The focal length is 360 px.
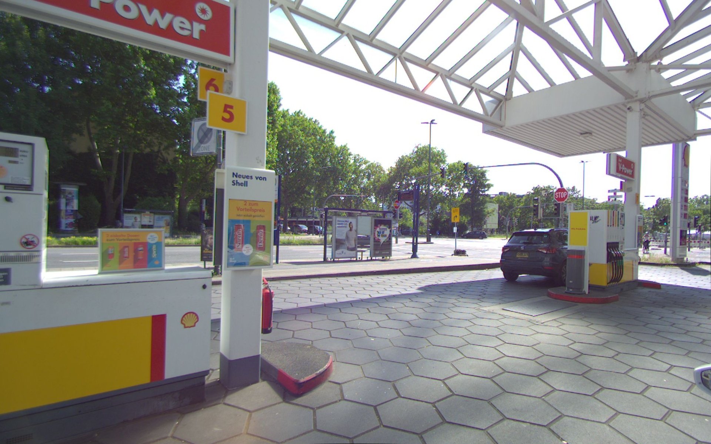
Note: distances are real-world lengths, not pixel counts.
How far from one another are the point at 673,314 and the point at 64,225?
40.0m

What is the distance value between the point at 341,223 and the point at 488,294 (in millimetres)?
9536

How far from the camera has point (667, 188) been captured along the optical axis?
18.6 meters

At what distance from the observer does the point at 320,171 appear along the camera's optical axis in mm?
58676

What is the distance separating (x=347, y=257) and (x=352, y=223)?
1.59 m

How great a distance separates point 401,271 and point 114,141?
3731 centimetres

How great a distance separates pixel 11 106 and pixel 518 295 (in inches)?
1426

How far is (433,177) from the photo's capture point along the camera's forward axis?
241ft

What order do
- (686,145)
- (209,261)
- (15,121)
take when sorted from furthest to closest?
(15,121), (686,145), (209,261)

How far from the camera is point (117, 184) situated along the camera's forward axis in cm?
3986

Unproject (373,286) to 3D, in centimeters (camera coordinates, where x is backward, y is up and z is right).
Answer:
(-829, -136, 35)

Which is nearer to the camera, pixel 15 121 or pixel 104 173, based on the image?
pixel 15 121

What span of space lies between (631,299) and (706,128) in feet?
31.4

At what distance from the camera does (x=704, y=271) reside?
1368cm

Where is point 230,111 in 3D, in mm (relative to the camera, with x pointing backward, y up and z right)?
(-3106, 930, -1092)

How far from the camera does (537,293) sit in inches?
321

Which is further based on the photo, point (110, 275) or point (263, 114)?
point (263, 114)

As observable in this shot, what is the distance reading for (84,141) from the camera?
38464 mm

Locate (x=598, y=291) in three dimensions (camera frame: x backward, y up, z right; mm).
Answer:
(-7887, -1386, 5208)

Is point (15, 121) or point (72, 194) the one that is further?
point (72, 194)

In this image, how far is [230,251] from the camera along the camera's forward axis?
314cm

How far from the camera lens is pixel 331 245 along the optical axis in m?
16.3

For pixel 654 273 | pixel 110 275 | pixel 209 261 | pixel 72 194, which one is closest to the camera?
pixel 110 275
